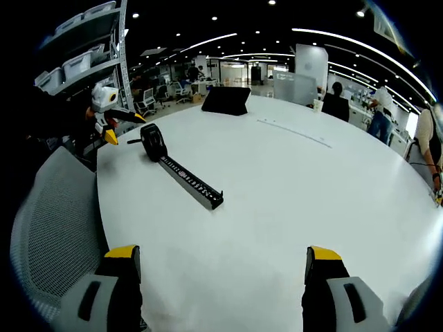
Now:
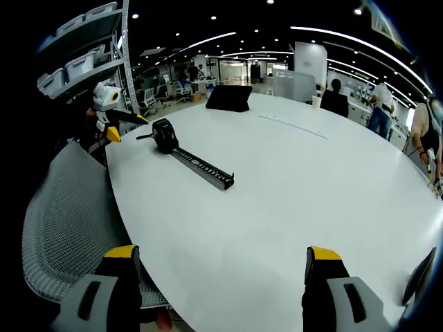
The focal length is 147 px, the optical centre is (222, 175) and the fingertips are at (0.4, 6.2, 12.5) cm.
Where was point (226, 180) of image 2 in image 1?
[214, 199]
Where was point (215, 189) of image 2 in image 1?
[202, 208]
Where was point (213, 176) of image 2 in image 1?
[200, 193]
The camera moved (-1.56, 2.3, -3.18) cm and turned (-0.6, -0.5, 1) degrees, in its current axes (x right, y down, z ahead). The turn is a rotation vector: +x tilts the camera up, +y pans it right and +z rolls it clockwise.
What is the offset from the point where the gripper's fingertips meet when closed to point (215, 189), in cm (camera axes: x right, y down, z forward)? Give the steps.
In image 1: (202, 208)
Lens distortion: small
Corrected for the turn = (202, 208) rotated by (0.6, 0.5, -1) degrees = (204, 207)
Disparity in y = 207 - 189 = 18 px
Pixels from centre = 207 - 175 = 32 px
Depth = (focal length * move down - pixels from centre * move ahead) / disparity = (147 * 2.3 - 32 * (-3.18)) / 18 = (338.1 - (-101.76)) / 18 = 439.86 / 18 = 24.4 cm
Right of the camera ~ -1.2 cm
Down from the camera ~ 2.5 cm
From the fingertips = (right, down, depth) - fingertips = (-1.2, 2.5, 24.4) - (0.4, 6.2, 12.5) = (-1.6, -3.7, 11.9) cm
Would the fingertips close on that exact spot? no
